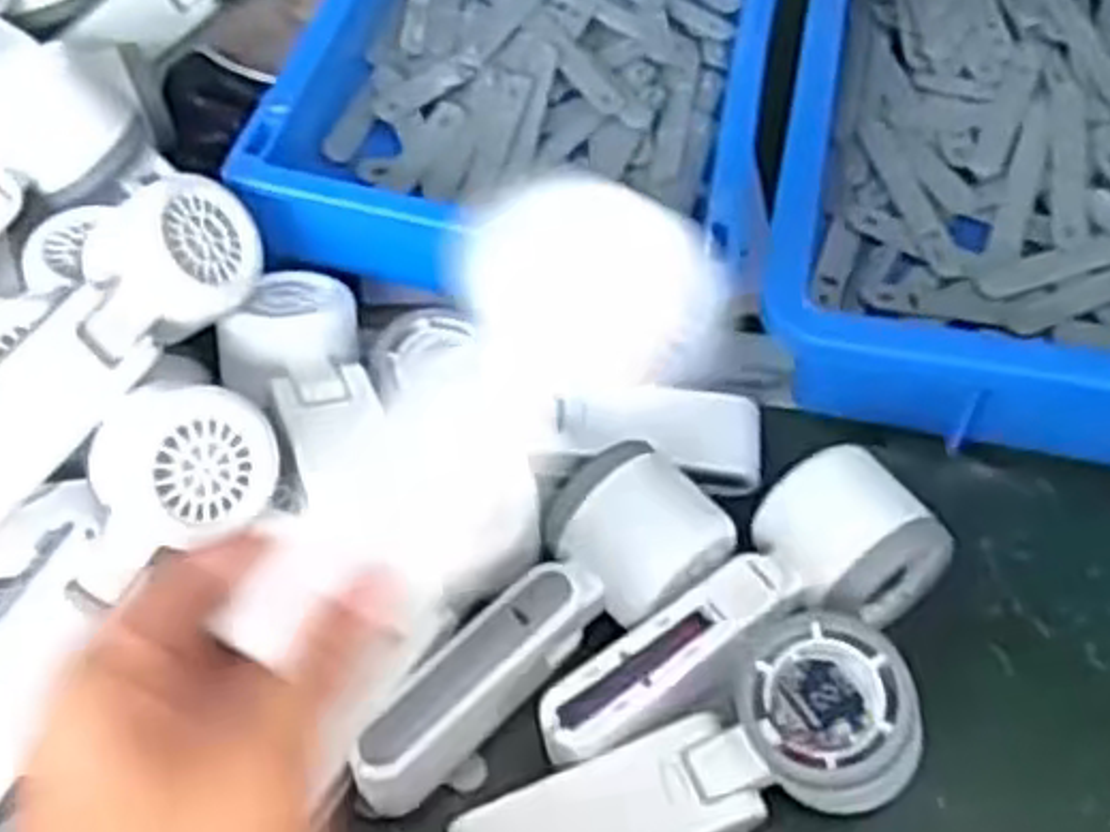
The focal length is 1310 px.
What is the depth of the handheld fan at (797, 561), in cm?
49.1
